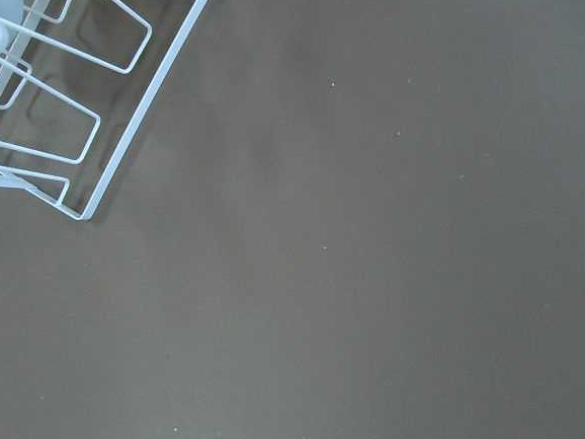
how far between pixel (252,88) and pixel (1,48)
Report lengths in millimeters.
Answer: My estimate is 183 mm.
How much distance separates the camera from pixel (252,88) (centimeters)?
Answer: Roughly 38.6 cm from the viewpoint.
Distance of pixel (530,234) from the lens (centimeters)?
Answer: Looks like 36.2 cm.
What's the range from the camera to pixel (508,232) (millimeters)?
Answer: Pixel (508,232) sits about 364 mm away.
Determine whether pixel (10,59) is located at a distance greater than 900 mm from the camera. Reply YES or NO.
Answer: NO
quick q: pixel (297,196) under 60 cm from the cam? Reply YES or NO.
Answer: YES
